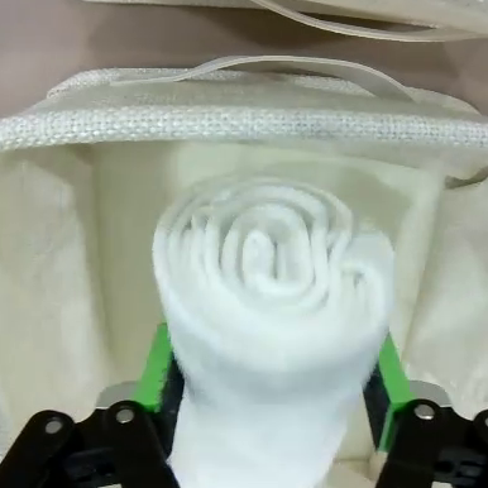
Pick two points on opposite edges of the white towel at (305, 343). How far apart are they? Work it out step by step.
Physical size: about 5.4 cm
Endpoints: (172, 343), (381, 343)
Apparent size = 381 - 172 = 209 px
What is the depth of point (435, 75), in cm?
20.6
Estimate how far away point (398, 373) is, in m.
0.119
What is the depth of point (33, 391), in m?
0.159
